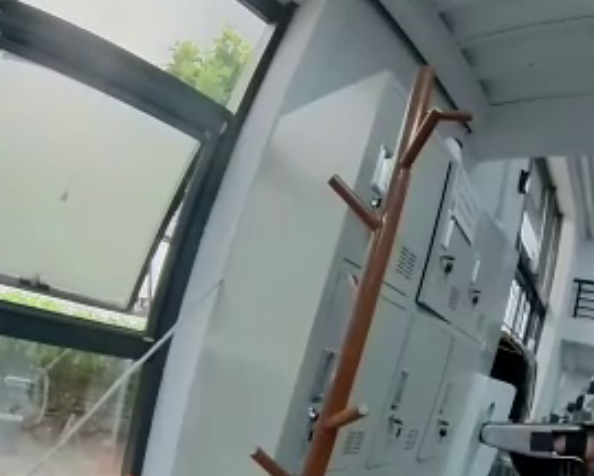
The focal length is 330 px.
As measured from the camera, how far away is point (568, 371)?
4961 millimetres

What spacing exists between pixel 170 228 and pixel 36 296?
543 millimetres

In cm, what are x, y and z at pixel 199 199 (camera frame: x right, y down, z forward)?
(-34.9, -14.5, 121.9)

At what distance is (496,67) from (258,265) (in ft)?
6.157

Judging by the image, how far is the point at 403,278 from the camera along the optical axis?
78.6 cm

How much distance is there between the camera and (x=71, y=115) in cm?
107.3

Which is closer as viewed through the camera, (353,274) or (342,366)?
(342,366)

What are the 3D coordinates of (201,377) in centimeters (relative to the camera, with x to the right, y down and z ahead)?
(-27.7, 37.8, 85.5)

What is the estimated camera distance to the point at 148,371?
1.078 m

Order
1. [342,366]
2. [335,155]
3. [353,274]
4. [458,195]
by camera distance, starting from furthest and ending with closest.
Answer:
[458,195] > [335,155] > [353,274] > [342,366]

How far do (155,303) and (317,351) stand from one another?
0.730 m

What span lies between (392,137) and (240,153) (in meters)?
0.625

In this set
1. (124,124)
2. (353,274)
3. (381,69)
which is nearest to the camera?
(353,274)

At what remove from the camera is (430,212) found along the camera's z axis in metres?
0.863

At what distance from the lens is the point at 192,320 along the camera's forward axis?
40.49 inches

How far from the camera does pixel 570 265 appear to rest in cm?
534.5

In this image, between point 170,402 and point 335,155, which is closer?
point 335,155

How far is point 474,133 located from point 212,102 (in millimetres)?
1620

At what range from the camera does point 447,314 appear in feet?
3.076

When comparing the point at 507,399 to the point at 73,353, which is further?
the point at 507,399

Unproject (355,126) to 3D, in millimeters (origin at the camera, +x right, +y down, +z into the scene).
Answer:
(127, -254, 766)

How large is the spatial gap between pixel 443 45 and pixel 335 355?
1763 millimetres

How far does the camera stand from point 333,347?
0.633 m
